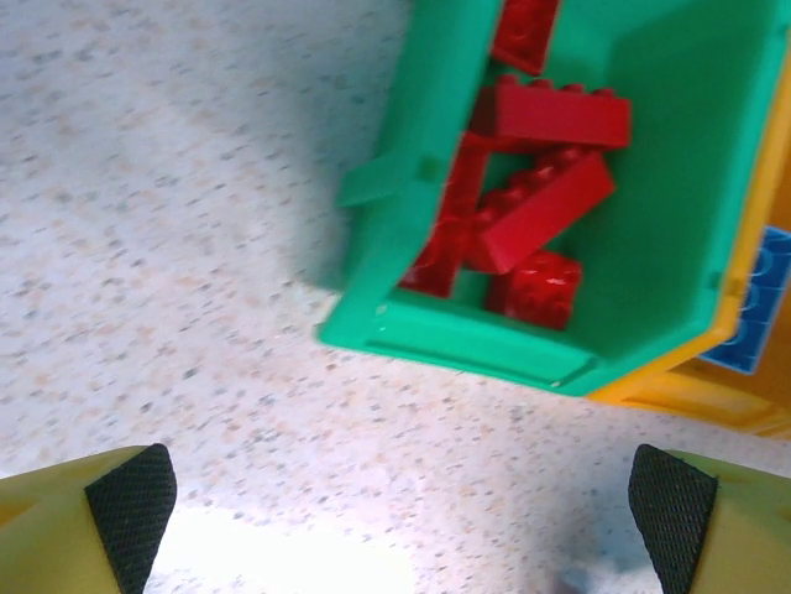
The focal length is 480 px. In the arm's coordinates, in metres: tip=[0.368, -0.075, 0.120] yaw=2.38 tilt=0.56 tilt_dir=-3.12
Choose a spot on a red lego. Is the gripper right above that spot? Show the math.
Red lego: pixel (545, 198)
Spot straight below the gripper: (294, 359)
Gap right in the image ~ 0.093 m
Gap up in the image ~ 0.064 m
Image right, in the arm's axes = (cos(yaw), sin(yaw)) = (cos(2.38), sin(2.38)) = (-0.724, 0.690)
Image up, in the arm's axes = (-sin(yaw), cos(yaw)) = (-0.690, -0.724)
Move = gap right * image right + gap up * image up = 0.093 * (-0.724, 0.690) + 0.064 * (-0.690, -0.724) = (-0.111, 0.018) m
New position = tip + move = (0.368, -0.075) + (-0.111, 0.018) = (0.257, -0.057) m
Length of the move = sqrt((-0.111)**2 + 0.018**2) = 0.112 m
Lined up (within 0.02 m)? 0.112 >= 0.02, so no
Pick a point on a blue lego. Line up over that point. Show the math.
Blue lego: pixel (737, 353)
Spot straight below the gripper: (294, 359)
Gap right in the image ~ 0.185 m
Gap up in the image ~ -0.002 m
Image right, in the arm's axes = (cos(yaw), sin(yaw)) = (cos(2.38), sin(2.38)) = (-0.724, 0.690)
Image up, in the arm's axes = (-sin(yaw), cos(yaw)) = (-0.690, -0.724)
Move = gap right * image right + gap up * image up = 0.185 * (-0.724, 0.690) + (-0.002) * (-0.690, -0.724) = (-0.133, 0.129) m
New position = tip + move = (0.368, -0.075) + (-0.133, 0.129) = (0.235, 0.054) m
Length of the move = sqrt((-0.133)**2 + 0.129**2) = 0.185 m
Lined up already (within 0.02 m)? 0.185 >= 0.02, so no
